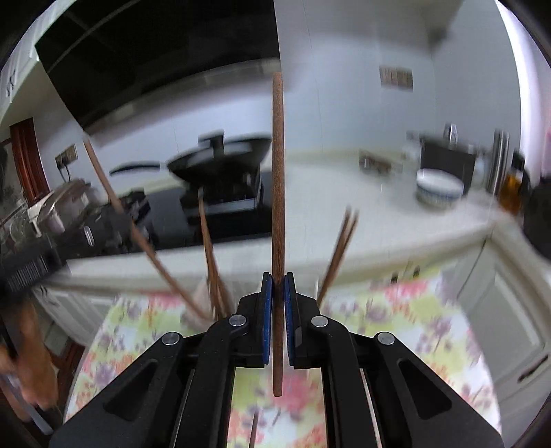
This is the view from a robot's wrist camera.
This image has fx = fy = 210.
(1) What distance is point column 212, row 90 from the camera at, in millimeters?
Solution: Depth: 681 mm.
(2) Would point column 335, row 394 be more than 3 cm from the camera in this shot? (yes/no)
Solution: yes
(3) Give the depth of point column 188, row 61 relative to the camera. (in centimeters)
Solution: Roughly 50.4 cm from the viewpoint.
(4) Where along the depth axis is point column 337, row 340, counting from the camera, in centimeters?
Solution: Estimated at 6.8 cm.
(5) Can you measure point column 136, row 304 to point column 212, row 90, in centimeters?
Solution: Roughly 78.1 cm.
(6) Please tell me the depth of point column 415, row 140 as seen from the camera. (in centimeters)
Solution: 51.0 cm, roughly.
